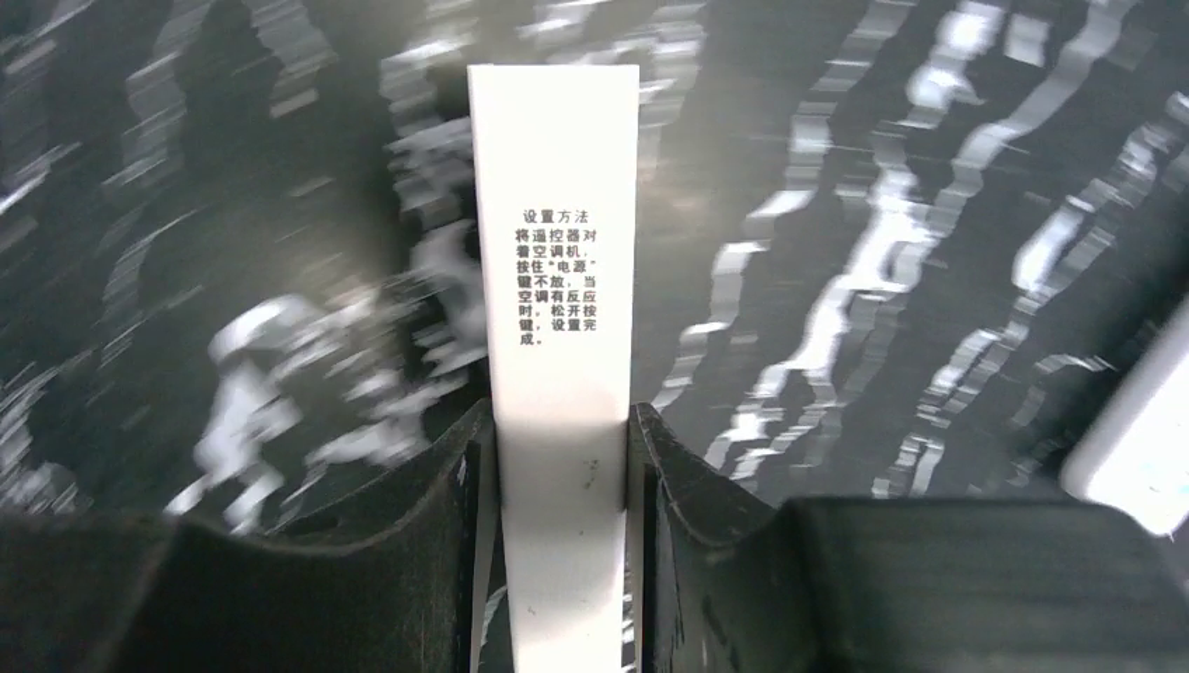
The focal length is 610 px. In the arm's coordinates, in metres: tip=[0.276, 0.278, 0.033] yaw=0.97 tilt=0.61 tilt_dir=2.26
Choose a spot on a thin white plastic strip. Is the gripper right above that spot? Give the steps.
Thin white plastic strip: at (555, 112)
Going straight down, the gripper lands at: (563, 414)
Offset right in the image ≈ -0.004 m
Offset up in the image ≈ 0.068 m
Image right, in the arm's axes = (cos(yaw), sin(yaw)) = (cos(0.97), sin(0.97)) = (0.565, 0.825)
Image up, in the arm's axes = (-sin(yaw), cos(yaw)) = (-0.825, 0.565)
Move = offset right * image right + offset up * image up = -0.004 * (0.565, 0.825) + 0.068 * (-0.825, 0.565) = (-0.058, 0.035) m
Target = tip + move = (0.276, 0.278) + (-0.058, 0.035) = (0.218, 0.313) m
Distance to move = sqrt((-0.058)^2 + 0.035^2) = 0.068 m
Lined up (within 0.02 m)? 0.068 >= 0.02, so no
